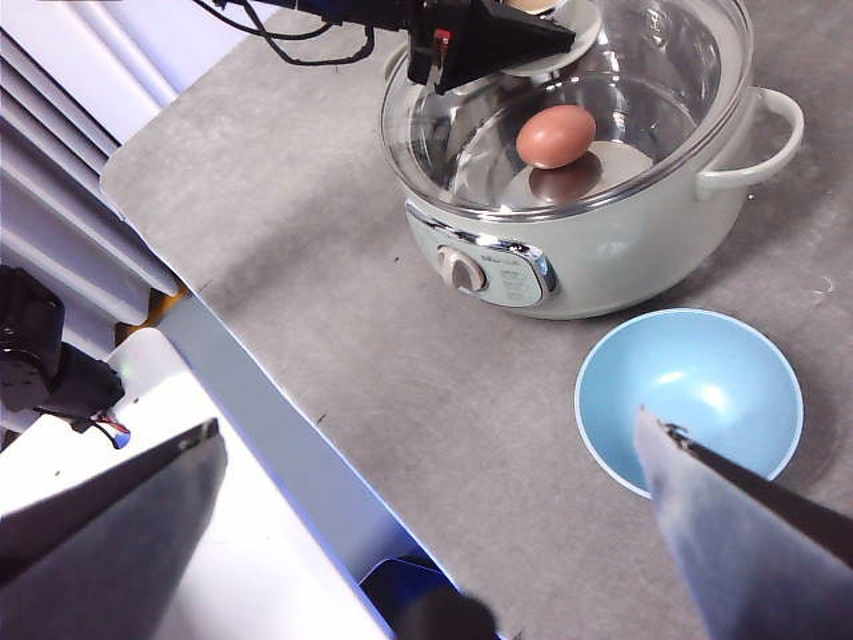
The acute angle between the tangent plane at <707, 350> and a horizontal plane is 61 degrees.
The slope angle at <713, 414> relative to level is 11 degrees.
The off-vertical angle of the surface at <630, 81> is 24 degrees.
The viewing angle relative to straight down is 37 degrees.
